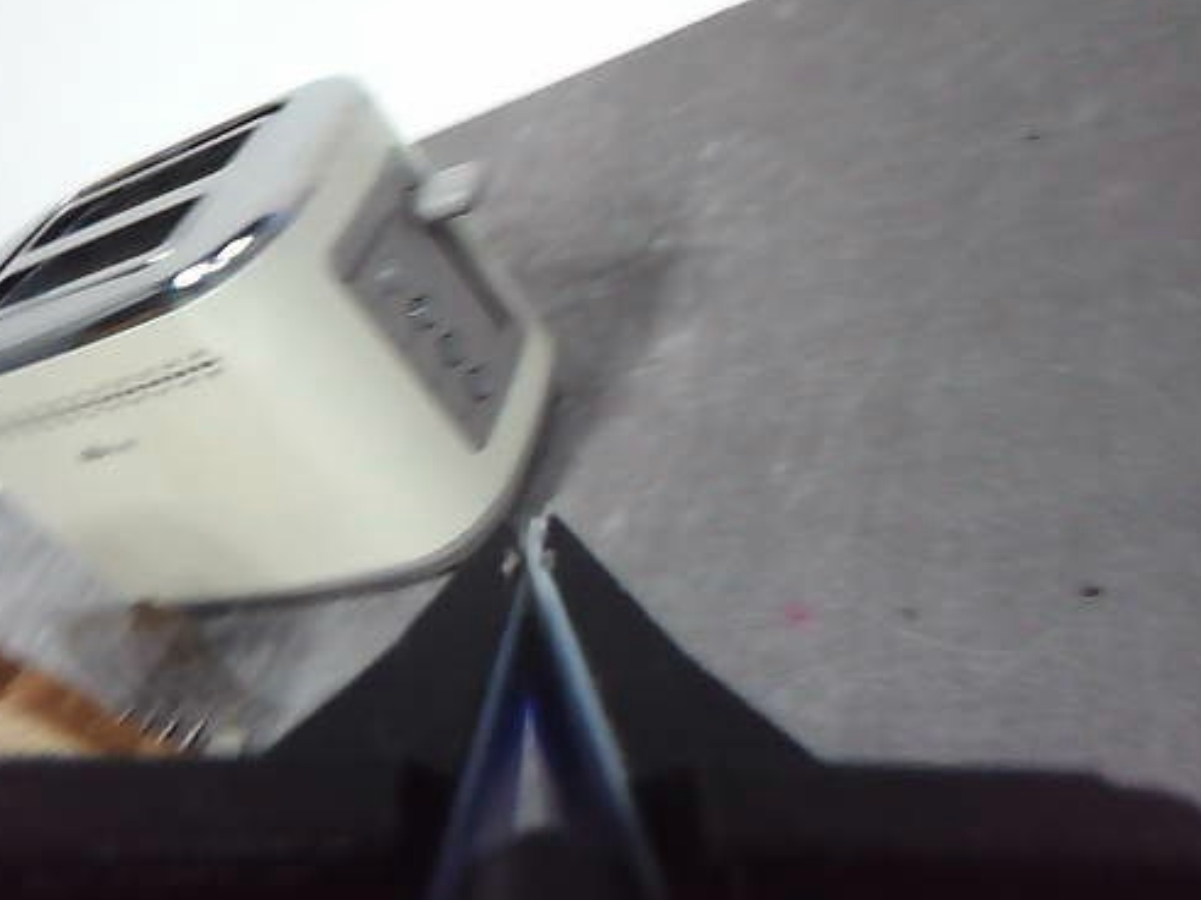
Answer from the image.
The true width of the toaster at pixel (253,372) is 23.9 centimeters.
